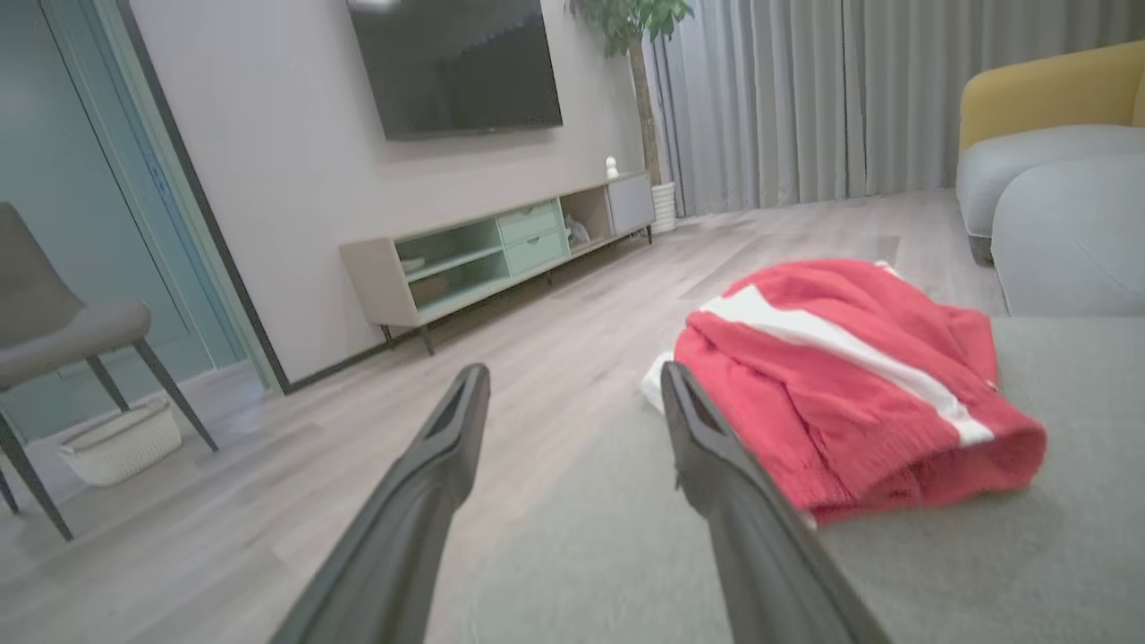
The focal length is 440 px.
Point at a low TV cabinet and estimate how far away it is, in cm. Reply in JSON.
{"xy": [501, 255], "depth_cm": 209.4}
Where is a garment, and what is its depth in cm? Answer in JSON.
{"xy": [850, 385], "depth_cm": 23.8}
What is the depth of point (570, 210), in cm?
284.4
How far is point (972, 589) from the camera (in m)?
0.183
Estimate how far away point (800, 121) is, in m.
3.187
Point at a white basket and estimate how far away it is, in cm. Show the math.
Pixel: (121, 443)
Opposite edges: (111, 416), (133, 475)
Size in the image = √((133 - 111)² + (475 - 416)²) = 63 px
True size ≈ 20.3 cm
Depth = focal length × true size / size in the image = 440 × 20.3 / 63 = 141.8 cm
